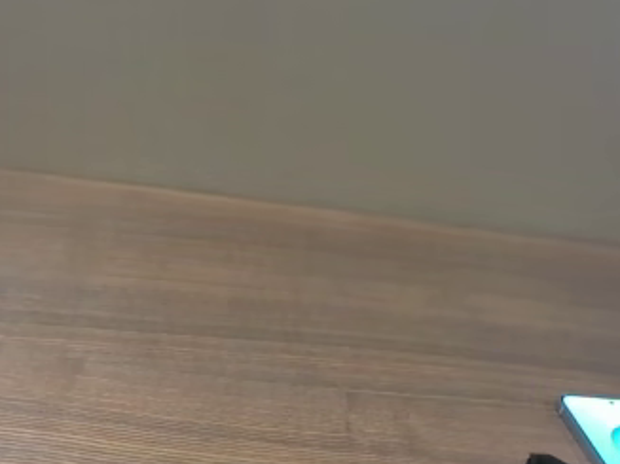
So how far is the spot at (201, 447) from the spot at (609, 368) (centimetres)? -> approx. 30.8cm
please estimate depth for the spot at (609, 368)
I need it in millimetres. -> approx. 463mm
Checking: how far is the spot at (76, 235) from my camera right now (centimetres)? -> approx. 49.0cm
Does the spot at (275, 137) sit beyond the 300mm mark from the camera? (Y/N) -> Y
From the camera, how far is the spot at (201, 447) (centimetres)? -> approx. 31.5cm
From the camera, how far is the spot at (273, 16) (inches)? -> approx. 21.6in
